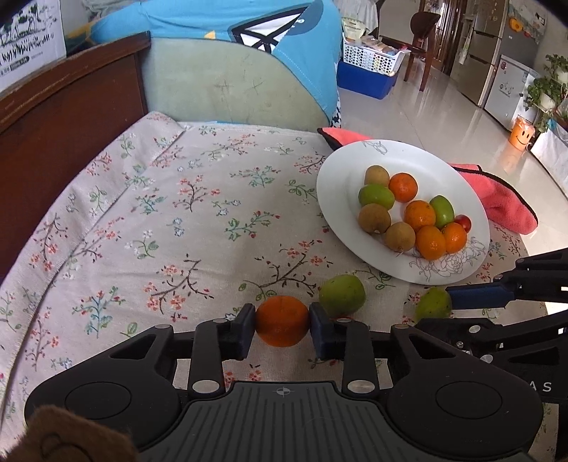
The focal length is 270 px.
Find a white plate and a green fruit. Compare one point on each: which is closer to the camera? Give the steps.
White plate: pixel (342, 172), depth: about 28.1 cm
Green fruit: pixel (342, 294), depth: about 17.6 cm
Compare the depths: 17.6 < 28.1
Answer: green fruit
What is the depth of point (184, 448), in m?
0.039
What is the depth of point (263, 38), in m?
0.284
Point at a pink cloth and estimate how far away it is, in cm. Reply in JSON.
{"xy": [506, 207], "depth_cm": 25.8}
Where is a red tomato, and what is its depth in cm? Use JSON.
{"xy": [462, 220], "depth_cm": 22.5}
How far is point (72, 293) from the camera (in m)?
0.183
